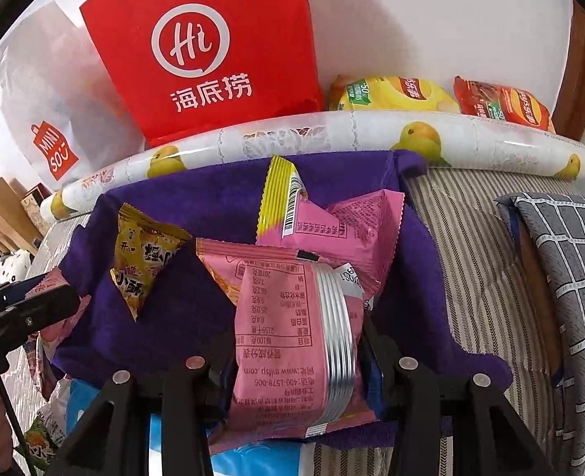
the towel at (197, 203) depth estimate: 9.6 inches.
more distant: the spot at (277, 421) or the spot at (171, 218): The spot at (171, 218).
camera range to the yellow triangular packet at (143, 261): 7.0 inches.
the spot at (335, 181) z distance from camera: 8.4 inches.
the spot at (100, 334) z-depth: 7.0 inches.
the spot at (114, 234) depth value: 9.7 inches.
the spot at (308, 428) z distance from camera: 3.0 inches.
